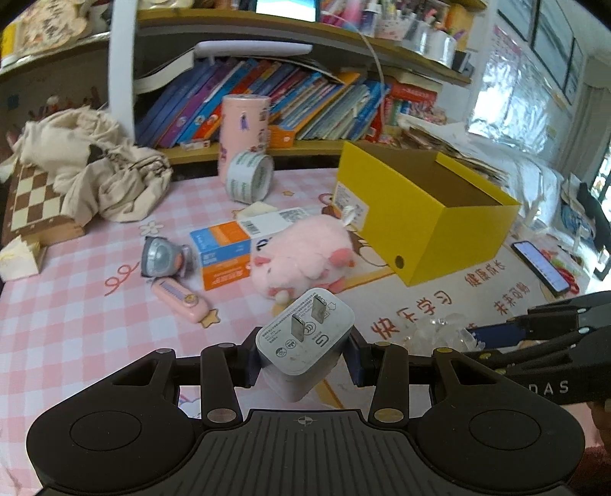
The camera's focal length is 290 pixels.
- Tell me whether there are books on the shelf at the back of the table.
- Yes, there is a row of colorful books on the shelf.
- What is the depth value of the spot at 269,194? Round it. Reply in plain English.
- It's roughly 49 cm from the lens.
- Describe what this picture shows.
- A black gripper holds a white two-prong charger above a cluttered table with a pink checkered cloth, a pink plush toy, boxes and other items, with a shelf of books behind and another robot arm at the right.
